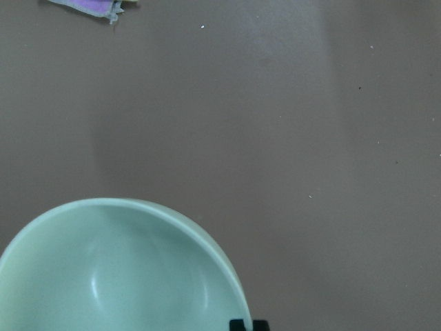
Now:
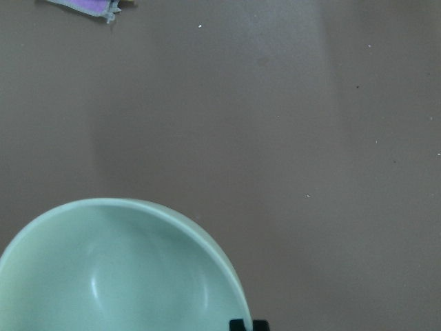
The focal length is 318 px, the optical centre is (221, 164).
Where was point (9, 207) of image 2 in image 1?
[11, 207]
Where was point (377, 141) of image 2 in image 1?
[379, 142]
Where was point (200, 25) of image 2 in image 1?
[202, 26]
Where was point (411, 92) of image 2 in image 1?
[412, 93]
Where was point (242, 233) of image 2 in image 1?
[243, 233]
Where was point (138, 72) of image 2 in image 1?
[140, 73]
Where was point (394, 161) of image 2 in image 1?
[396, 162]
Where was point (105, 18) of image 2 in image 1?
[108, 19]
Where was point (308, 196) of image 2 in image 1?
[310, 196]
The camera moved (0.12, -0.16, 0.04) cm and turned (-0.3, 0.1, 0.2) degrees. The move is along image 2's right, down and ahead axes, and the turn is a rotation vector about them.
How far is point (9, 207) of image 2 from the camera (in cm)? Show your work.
Same point in image 1: (11, 207)
Lens distortion: small
Without the rotation = (11, 207) rotated by (0.3, -0.1, -0.2) degrees = (10, 206)
Shift in x = 10 - 9 = 1 px, too small to triangulate
Depth: about 39.8 cm
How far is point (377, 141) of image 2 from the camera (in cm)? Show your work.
Same point in image 1: (379, 142)
Lens distortion: small
Without the rotation = (379, 142) rotated by (0.3, -0.1, -0.2) degrees = (378, 140)
Shift in x = 378 - 377 = 1 px, too small to triangulate
Depth: about 33.0 cm
